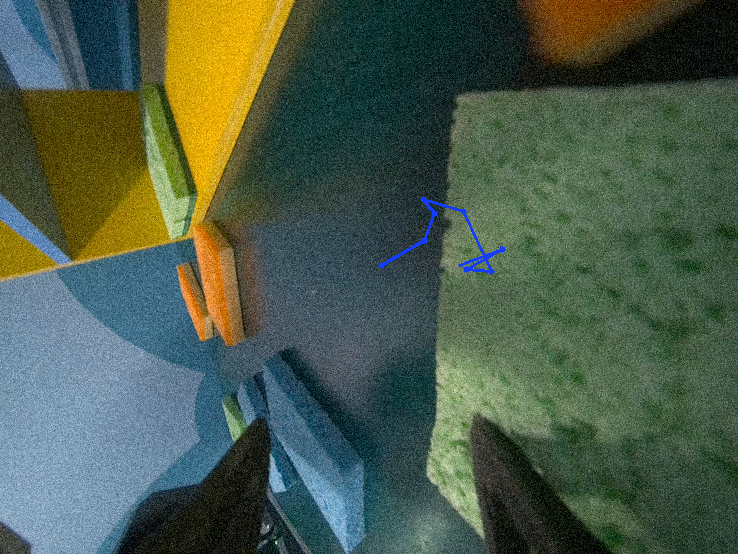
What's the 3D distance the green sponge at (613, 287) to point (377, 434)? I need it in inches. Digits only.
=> 5.7
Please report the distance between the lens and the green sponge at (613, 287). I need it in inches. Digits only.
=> 2.4
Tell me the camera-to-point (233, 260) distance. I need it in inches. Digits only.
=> 12.1
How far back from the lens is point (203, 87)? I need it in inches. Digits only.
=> 8.3
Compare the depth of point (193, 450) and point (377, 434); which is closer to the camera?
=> point (377, 434)
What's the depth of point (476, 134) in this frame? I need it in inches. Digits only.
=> 3.1
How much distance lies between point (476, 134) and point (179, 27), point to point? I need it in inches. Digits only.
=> 10.1
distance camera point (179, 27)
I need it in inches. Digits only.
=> 8.5
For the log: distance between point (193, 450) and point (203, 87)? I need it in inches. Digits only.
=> 28.3
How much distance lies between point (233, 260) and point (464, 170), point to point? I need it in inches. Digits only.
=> 10.8
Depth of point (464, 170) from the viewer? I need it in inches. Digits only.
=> 3.3
